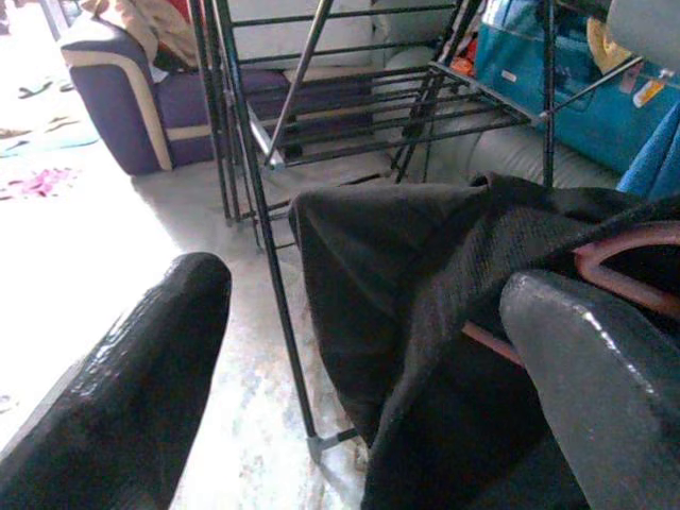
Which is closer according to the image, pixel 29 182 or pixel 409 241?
pixel 409 241

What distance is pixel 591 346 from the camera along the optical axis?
0.07 metres

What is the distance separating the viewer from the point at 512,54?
91.6 centimetres

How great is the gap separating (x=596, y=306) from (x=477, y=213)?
0.09 metres

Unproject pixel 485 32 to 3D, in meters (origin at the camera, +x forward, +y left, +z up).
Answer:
(0.970, -0.313, 0.493)

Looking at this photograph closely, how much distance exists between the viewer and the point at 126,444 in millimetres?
60

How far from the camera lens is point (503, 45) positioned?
3.051 ft

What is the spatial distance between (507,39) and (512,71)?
0.07 meters

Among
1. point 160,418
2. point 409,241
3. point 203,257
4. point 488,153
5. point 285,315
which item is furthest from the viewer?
point 488,153

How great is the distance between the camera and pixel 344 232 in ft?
0.74

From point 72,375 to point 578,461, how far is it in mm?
82

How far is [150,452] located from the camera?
65 millimetres

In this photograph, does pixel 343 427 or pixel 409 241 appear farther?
pixel 343 427

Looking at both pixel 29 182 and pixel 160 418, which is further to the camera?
pixel 29 182

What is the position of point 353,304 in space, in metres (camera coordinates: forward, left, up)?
(0.241, -0.005, -0.029)

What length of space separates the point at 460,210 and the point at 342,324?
108 mm

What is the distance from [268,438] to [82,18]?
4.974 ft

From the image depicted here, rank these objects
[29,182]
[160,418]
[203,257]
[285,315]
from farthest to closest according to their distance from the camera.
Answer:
[29,182]
[285,315]
[203,257]
[160,418]

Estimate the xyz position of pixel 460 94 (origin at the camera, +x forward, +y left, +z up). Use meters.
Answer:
(1.036, -0.276, 0.378)

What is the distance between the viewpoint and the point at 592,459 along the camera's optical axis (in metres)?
0.07

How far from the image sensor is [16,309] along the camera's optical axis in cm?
107.3

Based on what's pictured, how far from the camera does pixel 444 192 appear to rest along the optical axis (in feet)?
0.59

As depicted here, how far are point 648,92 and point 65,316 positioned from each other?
1.29 metres
